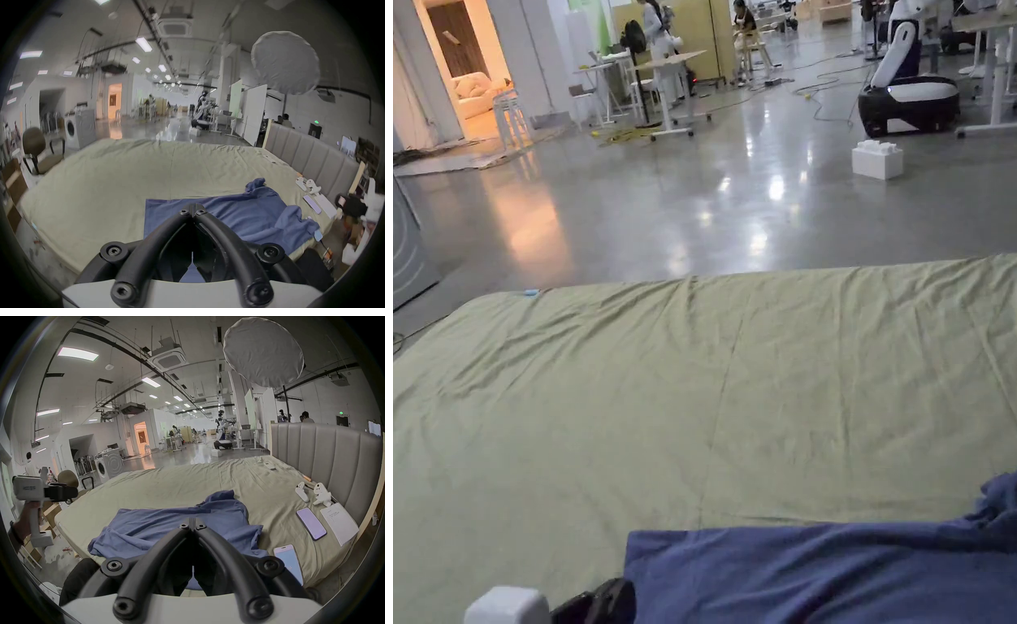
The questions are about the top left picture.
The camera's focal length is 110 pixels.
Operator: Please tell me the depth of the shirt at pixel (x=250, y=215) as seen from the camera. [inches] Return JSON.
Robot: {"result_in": 15.1}
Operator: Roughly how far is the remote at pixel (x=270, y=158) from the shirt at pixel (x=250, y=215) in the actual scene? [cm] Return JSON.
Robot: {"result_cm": 81.1}
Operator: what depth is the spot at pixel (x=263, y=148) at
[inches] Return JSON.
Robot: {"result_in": 49.8}
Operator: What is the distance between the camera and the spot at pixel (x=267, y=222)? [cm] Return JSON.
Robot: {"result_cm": 33.3}
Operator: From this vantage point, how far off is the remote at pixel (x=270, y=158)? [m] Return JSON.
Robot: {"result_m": 0.960}
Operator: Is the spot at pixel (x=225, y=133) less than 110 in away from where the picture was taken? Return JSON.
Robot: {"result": false}
